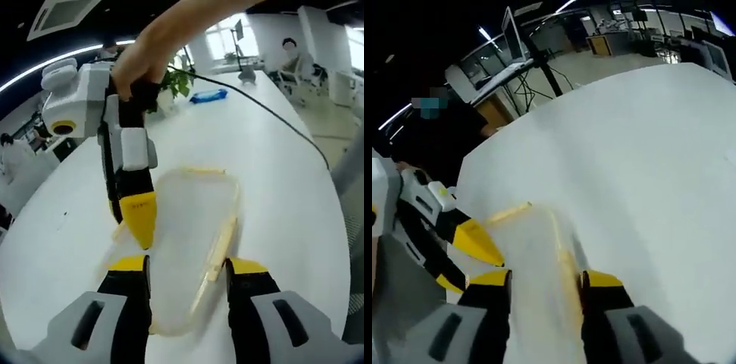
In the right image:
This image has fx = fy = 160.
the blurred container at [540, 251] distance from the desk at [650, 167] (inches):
7.8
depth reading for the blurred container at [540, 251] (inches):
7.8
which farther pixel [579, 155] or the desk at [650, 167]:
pixel [579, 155]
